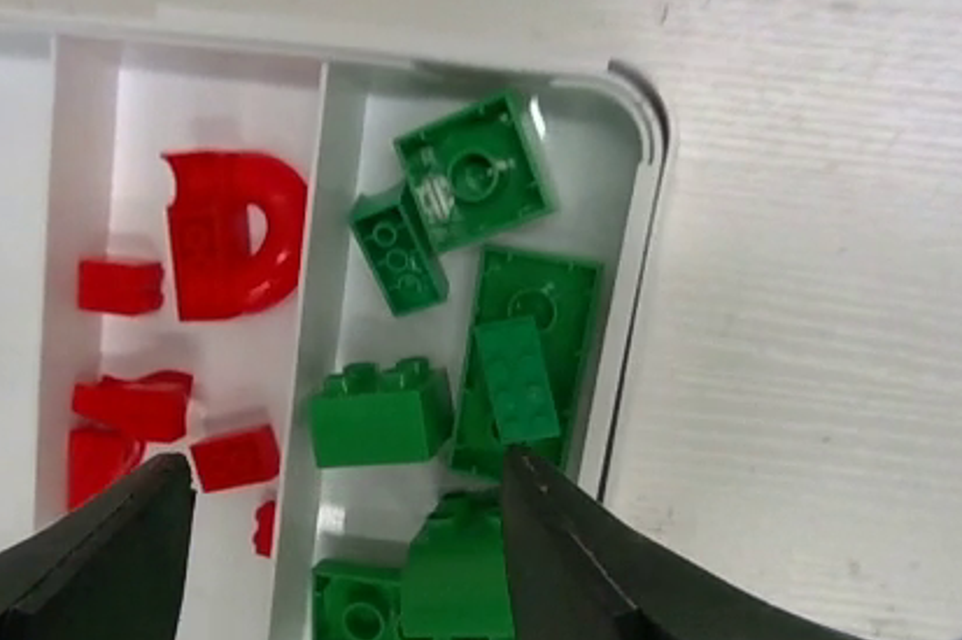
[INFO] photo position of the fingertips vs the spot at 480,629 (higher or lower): higher
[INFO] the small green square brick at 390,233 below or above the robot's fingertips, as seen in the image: above
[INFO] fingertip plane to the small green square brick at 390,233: 10 cm
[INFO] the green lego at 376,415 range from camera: 24 cm
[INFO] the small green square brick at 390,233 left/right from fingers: right: 1 cm
